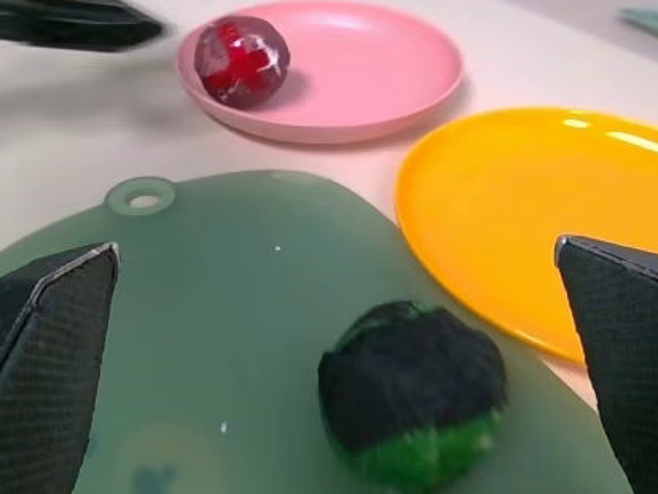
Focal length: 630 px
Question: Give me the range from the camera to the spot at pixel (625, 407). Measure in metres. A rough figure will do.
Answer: Somewhere near 0.09 m.

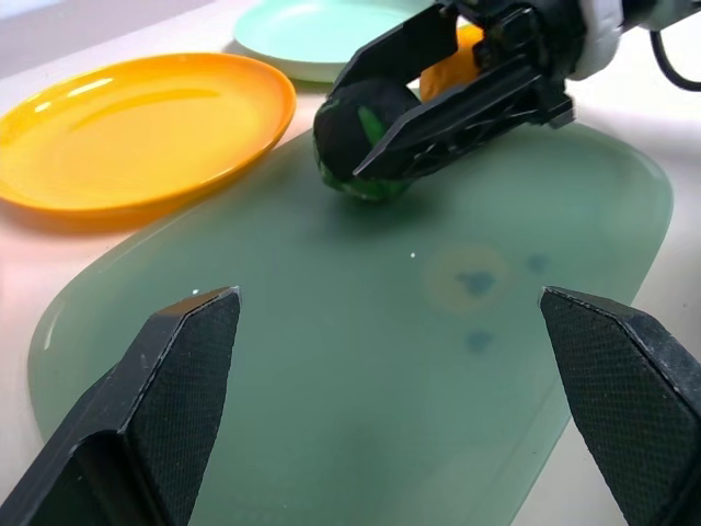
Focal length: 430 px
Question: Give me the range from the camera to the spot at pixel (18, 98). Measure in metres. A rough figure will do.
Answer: Somewhere near 0.37 m.

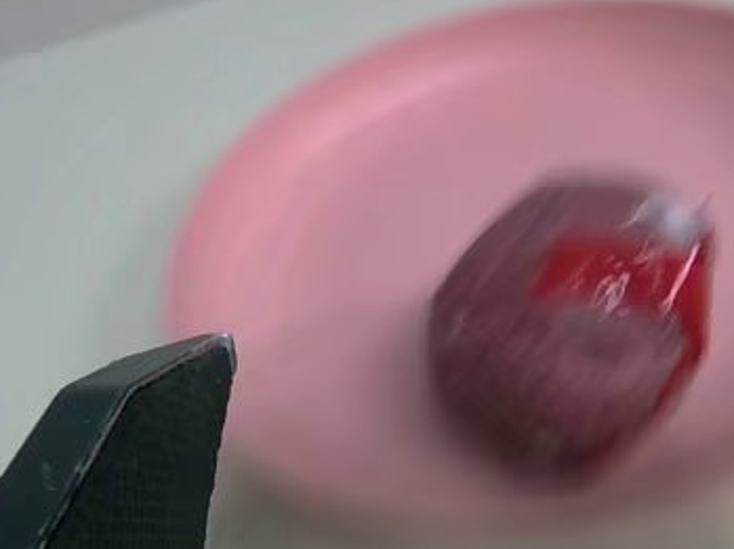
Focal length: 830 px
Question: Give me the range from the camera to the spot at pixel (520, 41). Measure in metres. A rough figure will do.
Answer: Somewhere near 0.29 m.

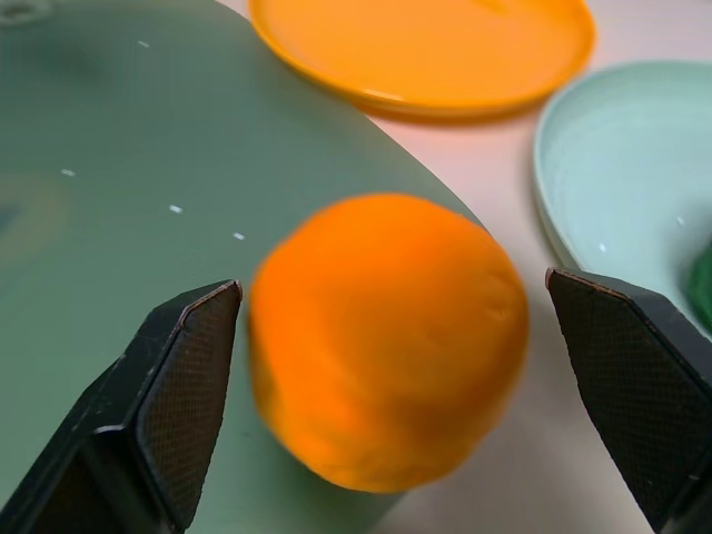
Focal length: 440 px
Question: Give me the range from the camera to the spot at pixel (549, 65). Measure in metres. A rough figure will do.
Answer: Somewhere near 0.24 m.

